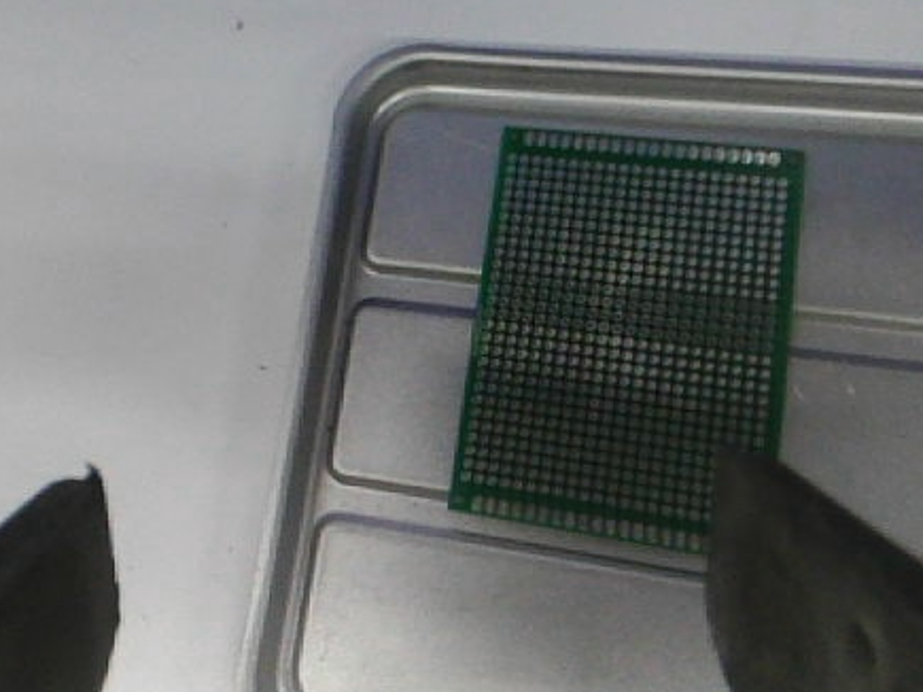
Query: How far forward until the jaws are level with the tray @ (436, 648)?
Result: Approx. 0.065 meters.
